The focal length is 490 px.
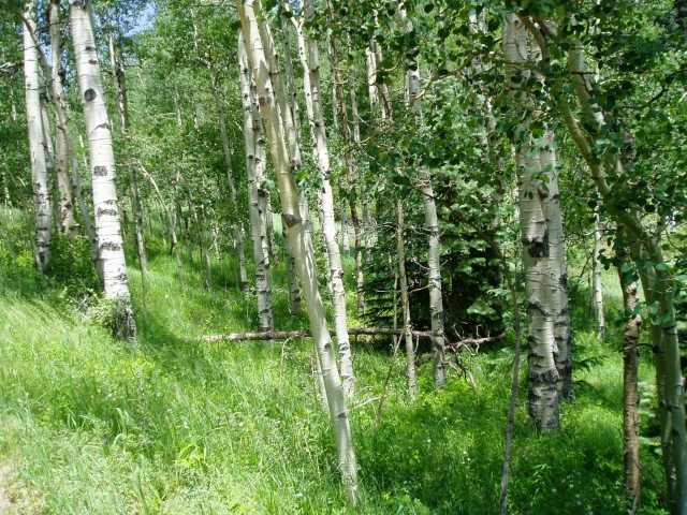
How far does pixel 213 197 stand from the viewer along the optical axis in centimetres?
1302

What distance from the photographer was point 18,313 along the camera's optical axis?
5.33 metres

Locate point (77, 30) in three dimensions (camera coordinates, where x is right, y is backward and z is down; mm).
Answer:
(-2999, -5547, -2563)

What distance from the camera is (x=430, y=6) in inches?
109

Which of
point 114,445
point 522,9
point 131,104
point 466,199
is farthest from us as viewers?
point 131,104

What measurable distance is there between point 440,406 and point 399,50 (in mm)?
4675

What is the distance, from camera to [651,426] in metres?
4.70

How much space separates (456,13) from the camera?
3.22 metres

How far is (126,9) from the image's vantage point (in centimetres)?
1850

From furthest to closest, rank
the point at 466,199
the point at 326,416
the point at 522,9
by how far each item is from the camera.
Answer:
1. the point at 466,199
2. the point at 326,416
3. the point at 522,9

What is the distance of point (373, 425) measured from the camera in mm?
4938

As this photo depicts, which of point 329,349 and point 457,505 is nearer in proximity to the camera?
point 329,349

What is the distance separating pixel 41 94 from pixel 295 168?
36.4ft

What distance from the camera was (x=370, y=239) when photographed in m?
8.09

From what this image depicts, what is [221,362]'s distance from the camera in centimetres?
571

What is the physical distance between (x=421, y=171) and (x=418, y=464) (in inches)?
140

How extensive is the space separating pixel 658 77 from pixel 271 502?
11.7 feet

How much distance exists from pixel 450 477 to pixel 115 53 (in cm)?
2081

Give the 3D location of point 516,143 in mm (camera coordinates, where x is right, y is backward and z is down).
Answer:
(1007, -2855, -664)

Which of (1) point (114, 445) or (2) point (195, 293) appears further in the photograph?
(2) point (195, 293)

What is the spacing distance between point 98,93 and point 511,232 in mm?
5681

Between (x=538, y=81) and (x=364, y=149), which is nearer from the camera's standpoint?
(x=538, y=81)

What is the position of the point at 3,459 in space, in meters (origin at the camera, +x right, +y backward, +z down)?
(-2.20, -3.18, 1.31)
